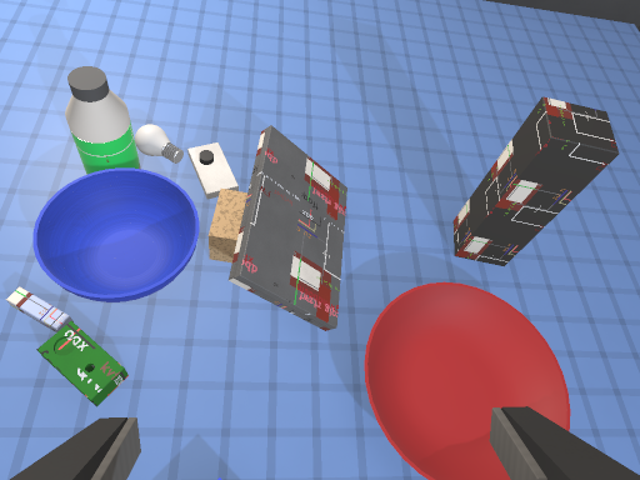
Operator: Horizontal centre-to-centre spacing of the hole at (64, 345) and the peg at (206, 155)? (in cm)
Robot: 24
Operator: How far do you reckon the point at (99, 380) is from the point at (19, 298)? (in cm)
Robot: 11
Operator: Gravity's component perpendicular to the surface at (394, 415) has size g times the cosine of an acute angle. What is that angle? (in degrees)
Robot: 34
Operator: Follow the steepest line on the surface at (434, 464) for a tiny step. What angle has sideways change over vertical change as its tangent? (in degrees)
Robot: 51
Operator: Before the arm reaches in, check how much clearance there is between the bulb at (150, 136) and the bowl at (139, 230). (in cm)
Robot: 5
